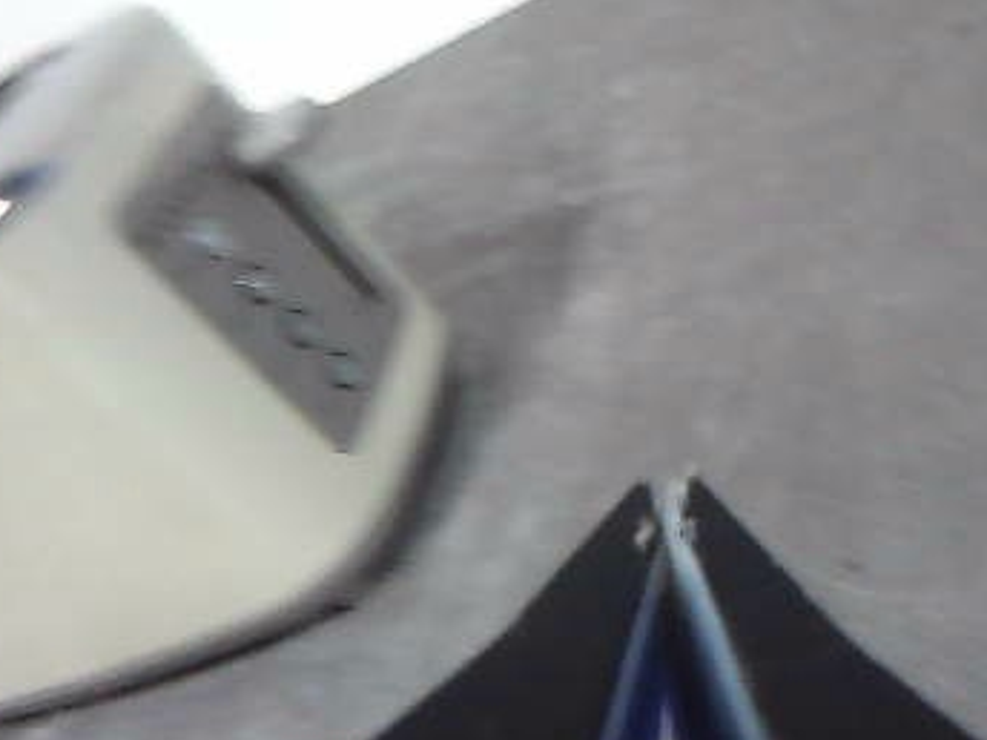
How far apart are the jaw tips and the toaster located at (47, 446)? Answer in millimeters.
Around 321 mm, I'd say.
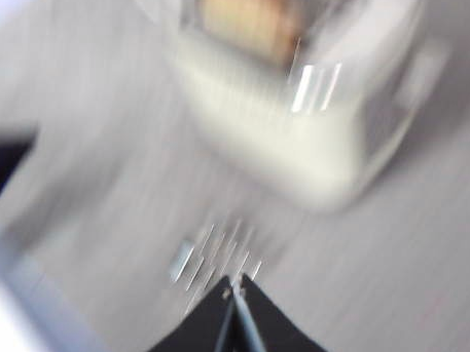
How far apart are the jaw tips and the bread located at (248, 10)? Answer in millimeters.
Around 378 mm, I'd say.
